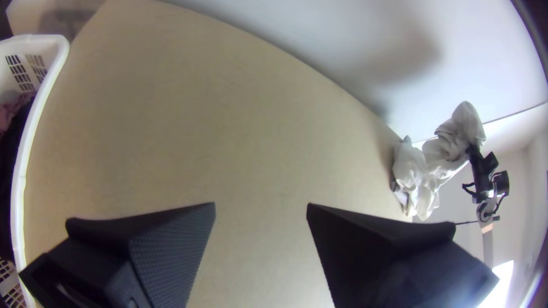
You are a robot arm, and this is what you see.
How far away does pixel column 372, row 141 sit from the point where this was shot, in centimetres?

~53.9 centimetres

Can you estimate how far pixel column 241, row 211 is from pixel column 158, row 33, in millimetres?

~327 millimetres

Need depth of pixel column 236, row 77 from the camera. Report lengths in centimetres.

~32.1 centimetres

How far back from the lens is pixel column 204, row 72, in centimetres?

~29.1 centimetres

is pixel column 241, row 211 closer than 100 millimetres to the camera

No

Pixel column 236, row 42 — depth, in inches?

~13.2 inches

